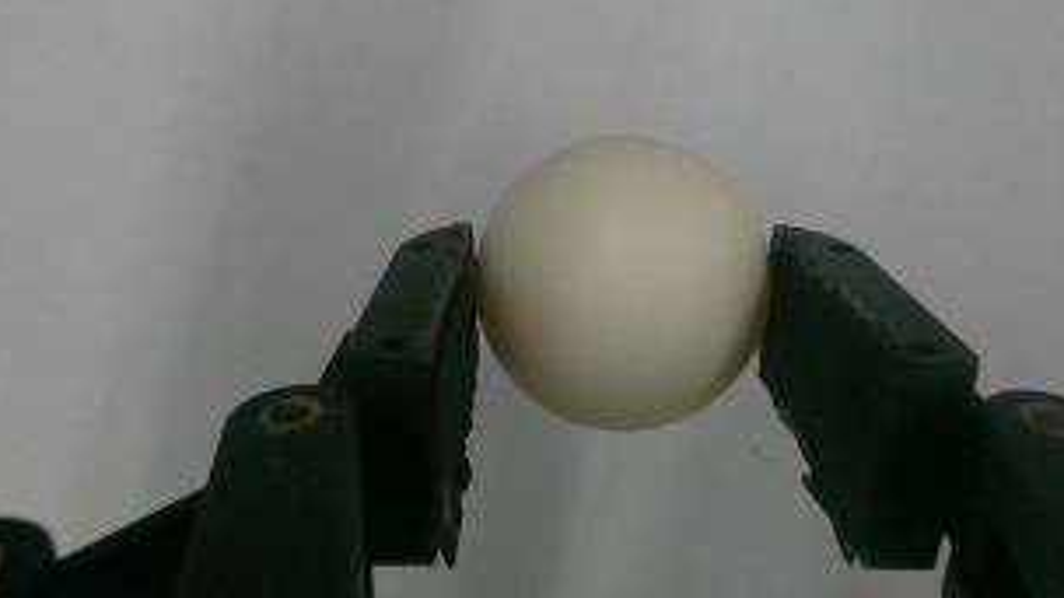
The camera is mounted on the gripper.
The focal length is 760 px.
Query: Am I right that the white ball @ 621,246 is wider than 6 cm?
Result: No
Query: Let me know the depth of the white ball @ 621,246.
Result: It's 85 mm away.
